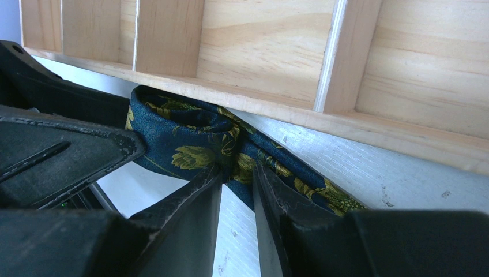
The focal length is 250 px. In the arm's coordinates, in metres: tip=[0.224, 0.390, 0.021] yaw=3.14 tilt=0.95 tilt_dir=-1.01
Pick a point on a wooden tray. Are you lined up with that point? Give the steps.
Wooden tray: pixel (365, 70)
Spot straight below the gripper: (241, 167)
Gap right in the picture ≈ 0.065 m
Gap up in the picture ≈ 0.053 m
Picture right, in the arm's axes = (cos(yaw), sin(yaw)) = (cos(3.14), sin(3.14)) = (-1.000, 0.002)
Picture up, in the arm's axes = (-sin(yaw), cos(yaw)) = (-0.002, -1.000)
Move = gap right × picture right + gap up × picture up = 0.065 × (-1.000, 0.002) + 0.053 × (-0.002, -1.000) = (-0.065, -0.053) m
Goal = tip + move = (0.224, 0.390) + (-0.065, -0.053) = (0.159, 0.337) m
Length of the move = √((-0.065)² + (-0.053)²) = 0.084 m
Lined up (within 0.02 m)? 0.084 ≥ 0.02, so no
